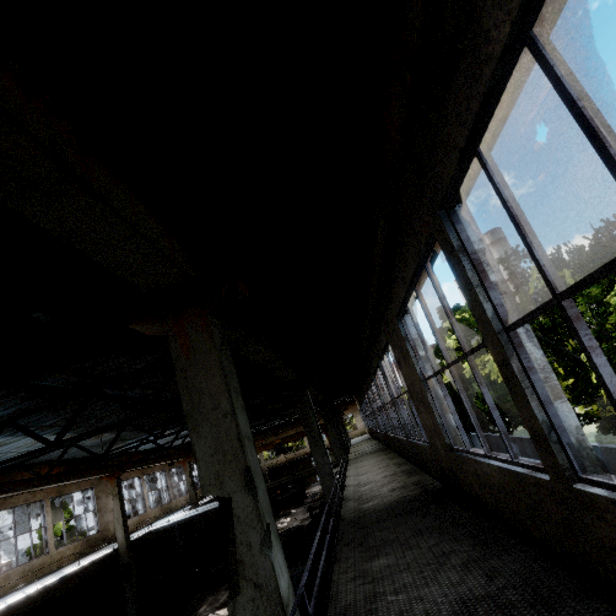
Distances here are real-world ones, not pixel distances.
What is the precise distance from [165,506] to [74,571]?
48.6 ft

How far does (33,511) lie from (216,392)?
76.7 meters

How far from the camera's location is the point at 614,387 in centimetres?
233

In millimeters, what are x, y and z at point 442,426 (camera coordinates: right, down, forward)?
(2463, 2174, 7092)

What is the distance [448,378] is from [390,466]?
1385 centimetres

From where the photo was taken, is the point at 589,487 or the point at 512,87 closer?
the point at 512,87

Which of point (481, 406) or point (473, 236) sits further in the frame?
point (481, 406)

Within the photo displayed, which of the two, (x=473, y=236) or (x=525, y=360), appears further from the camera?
(x=473, y=236)

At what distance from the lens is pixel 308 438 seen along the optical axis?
40.3 feet

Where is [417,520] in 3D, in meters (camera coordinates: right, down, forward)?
(1.96, 3.80, 6.94)

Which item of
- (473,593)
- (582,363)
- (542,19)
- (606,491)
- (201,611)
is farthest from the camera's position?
(201,611)

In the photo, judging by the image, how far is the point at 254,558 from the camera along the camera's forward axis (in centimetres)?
345

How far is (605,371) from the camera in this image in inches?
92.9

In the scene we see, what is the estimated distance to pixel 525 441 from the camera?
15.2 metres

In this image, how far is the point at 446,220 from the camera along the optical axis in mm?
3825

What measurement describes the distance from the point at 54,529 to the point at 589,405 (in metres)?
50.7

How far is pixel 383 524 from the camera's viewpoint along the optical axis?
7499mm

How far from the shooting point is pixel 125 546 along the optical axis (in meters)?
21.3

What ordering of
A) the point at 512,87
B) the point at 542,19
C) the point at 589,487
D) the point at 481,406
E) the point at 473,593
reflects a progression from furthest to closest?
the point at 481,406 → the point at 473,593 → the point at 589,487 → the point at 512,87 → the point at 542,19

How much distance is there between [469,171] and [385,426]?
18752mm

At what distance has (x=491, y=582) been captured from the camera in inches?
156

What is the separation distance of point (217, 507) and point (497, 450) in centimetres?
1698

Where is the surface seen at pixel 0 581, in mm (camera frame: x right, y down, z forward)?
(-13203, 11771, 17576)
